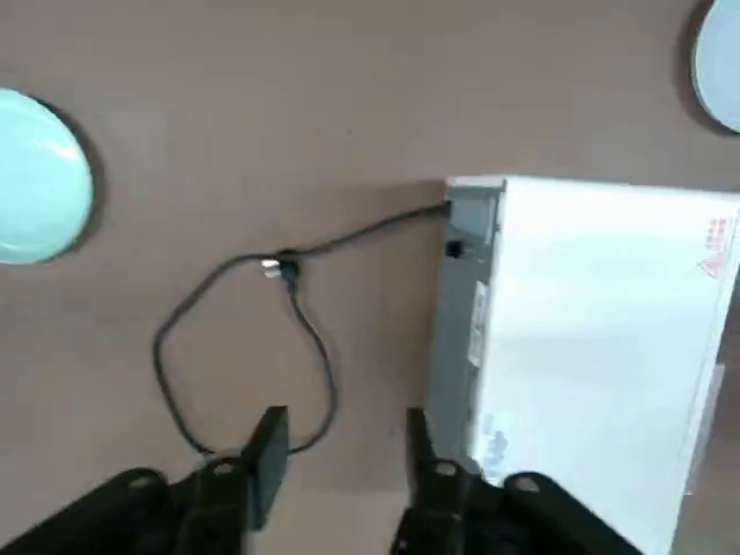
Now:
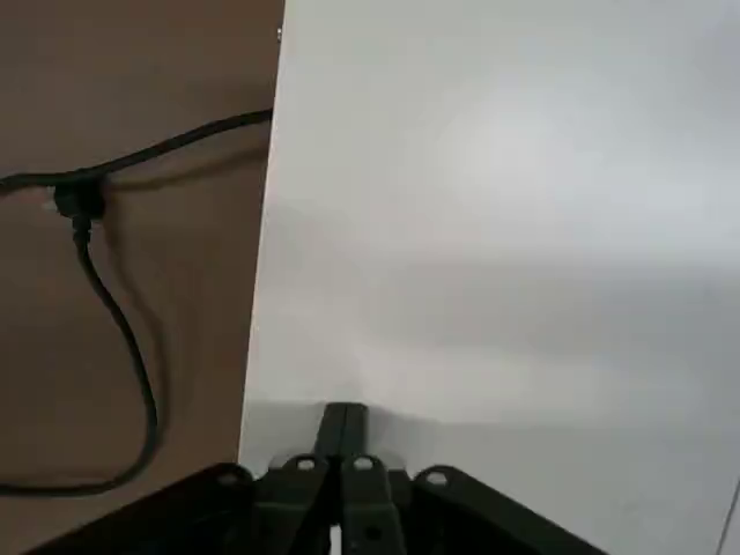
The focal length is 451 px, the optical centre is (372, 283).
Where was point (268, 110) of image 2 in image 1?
[407, 204]
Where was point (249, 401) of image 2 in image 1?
[485, 380]
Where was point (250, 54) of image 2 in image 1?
[390, 168]
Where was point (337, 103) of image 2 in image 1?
[523, 257]
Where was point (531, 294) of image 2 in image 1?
[602, 325]
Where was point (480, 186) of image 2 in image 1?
[580, 284]
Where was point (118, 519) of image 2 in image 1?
on the gripper
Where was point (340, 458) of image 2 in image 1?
on the gripper
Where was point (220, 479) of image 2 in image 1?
on the gripper
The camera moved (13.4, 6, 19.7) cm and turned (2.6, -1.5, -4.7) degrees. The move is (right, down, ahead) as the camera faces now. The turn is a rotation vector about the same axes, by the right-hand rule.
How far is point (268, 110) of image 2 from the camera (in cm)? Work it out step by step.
In image 1: (407, 204)
Lens distortion: small
Without the rotation = (407, 204) rotated by (-2.6, 1.5, 4.7) degrees = (424, 228)
Disparity in x = 424 − 268 = 156 px
Pixels from centre = 424 − 372 = 52 px
Depth = (focal length × move right − pixels from centre × move ahead) / disparity = (451 × 13.4 − 52 × 19.7) / 156 = (6043.4 − 1024.4) / 156 = 5019 / 156 = 32.2 cm
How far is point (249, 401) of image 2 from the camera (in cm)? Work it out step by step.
In image 1: (485, 380)
Lens distortion: small
Without the rotation = (485, 380) rotated by (-2.6, 1.5, 4.7) degrees = (490, 412)
Disparity in x = 490 − 249 = 241 px
Pixels from centre = 490 − 372 = 118 px
Depth = (focal length × move right − pixels from centre × move ahead) / disparity = (451 × 13.4 − 118 × 19.7) / 241 = (6043.4 − 2324.6) / 241 = 3718.8 / 241 = 15.4 cm
